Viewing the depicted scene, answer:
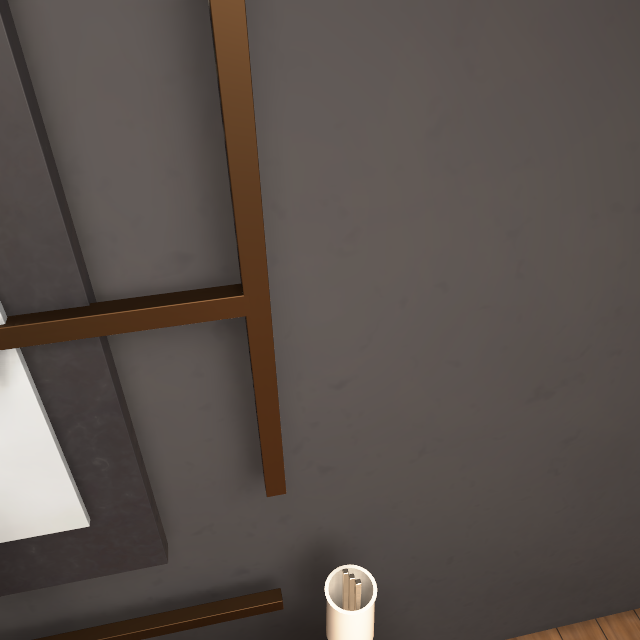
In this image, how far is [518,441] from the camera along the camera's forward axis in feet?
4.75

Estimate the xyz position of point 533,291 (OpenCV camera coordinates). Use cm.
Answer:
(41.0, -5.5, 117.5)

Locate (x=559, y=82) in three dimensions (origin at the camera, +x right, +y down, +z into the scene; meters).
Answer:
(0.364, -0.361, 0.931)

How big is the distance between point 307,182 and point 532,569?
4.837 feet

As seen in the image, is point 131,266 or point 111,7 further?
point 131,266

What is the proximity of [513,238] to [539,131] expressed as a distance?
0.19 m

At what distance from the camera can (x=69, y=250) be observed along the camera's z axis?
33.39 inches

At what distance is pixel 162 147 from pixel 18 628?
126.9 cm

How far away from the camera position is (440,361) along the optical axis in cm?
123.5

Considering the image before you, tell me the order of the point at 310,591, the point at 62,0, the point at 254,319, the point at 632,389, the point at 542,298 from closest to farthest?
1. the point at 62,0
2. the point at 254,319
3. the point at 542,298
4. the point at 632,389
5. the point at 310,591

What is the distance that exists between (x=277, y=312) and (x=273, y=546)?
70.5 cm

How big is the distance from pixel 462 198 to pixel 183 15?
51.1 centimetres

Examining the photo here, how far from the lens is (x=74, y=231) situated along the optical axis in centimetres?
87.6

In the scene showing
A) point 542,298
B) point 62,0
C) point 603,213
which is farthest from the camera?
point 542,298

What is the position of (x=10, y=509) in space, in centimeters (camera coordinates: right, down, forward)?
(-55.5, 34.0, 109.8)

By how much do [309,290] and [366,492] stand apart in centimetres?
60.9

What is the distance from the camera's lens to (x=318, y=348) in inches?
45.19

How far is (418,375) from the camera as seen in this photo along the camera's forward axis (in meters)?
1.25

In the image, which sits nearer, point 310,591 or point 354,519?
point 354,519

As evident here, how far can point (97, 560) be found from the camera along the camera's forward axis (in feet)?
4.16

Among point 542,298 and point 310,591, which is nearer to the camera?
point 542,298

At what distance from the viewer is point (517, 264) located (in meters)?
1.13

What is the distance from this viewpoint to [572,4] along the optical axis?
2.840 feet
